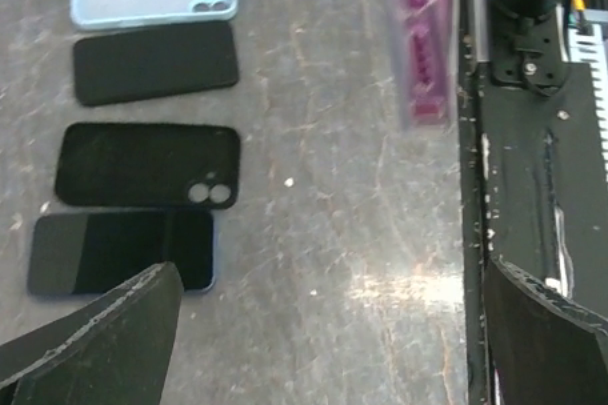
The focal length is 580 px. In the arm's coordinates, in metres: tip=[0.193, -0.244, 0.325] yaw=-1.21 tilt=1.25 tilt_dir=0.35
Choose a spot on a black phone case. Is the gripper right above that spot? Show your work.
Black phone case: at (132, 164)
Going straight down, the gripper lands at: (324, 379)
Offset right in the picture ≈ -0.165 m
Offset up in the picture ≈ 0.175 m
Picture right, in the arm's axes = (cos(yaw), sin(yaw)) = (cos(-1.21), sin(-1.21)) = (0.353, -0.936)
Picture up, in the arm's axes = (-sin(yaw), cos(yaw)) = (0.936, 0.353)
Move = offset right × picture right + offset up × picture up = -0.165 × (0.353, -0.936) + 0.175 × (0.936, 0.353) = (0.106, 0.216) m
New position = tip + move = (0.193, -0.244) + (0.106, 0.216) = (0.299, -0.028) m
Distance to move = √(0.106² + 0.216²) = 0.241 m
Lined up (within 0.02 m)? 0.241 ≥ 0.02, so no
